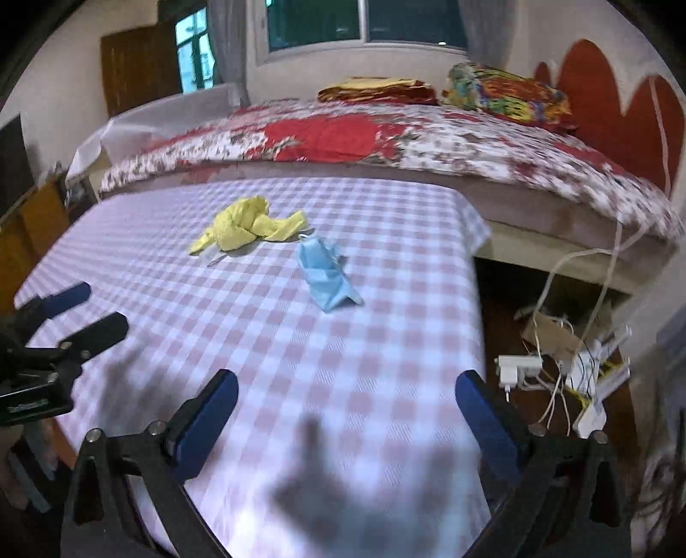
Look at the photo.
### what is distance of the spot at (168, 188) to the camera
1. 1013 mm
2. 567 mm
2. 567 mm

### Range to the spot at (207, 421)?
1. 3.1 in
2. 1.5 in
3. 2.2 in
1. 3.1 in

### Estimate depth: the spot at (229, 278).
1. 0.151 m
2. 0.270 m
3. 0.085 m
2. 0.270 m

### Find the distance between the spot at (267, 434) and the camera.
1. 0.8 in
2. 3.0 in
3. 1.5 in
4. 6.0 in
4. 6.0 in

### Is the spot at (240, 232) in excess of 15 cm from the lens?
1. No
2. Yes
2. Yes

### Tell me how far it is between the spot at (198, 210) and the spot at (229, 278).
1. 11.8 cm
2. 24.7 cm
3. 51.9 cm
2. 24.7 cm

